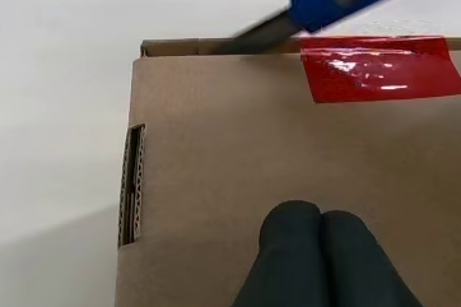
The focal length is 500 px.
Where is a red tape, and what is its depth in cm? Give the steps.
Pixel: (382, 70)
Edge pixels: (305, 70), (455, 68)
Apparent size = sqrt((455 - 305)**2 + (70 - 68)**2) = 150 px
Actual size ~ 4.4 cm
Distance from the camera = focal length * actual size / apparent size = 500 * 4.4 / 150 = 14.7 cm
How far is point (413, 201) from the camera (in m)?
0.117
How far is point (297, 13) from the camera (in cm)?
14.0
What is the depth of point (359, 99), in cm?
13.9
